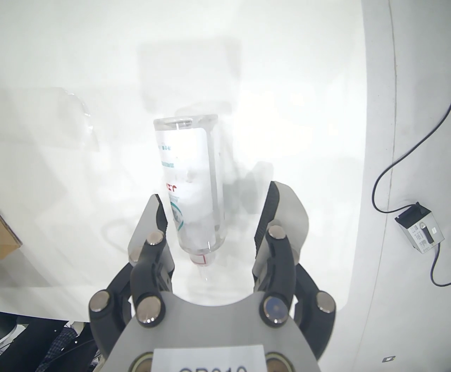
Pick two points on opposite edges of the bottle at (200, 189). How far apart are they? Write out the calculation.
Real span: about 3.4 cm
Edges: (168, 193), (222, 187)
Apparent span = sqrt((222 - 168)^2 + (193 - 187)^2) = 54 px
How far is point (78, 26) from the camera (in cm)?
10.3
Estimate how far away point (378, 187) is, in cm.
72.1
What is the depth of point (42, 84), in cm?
12.1
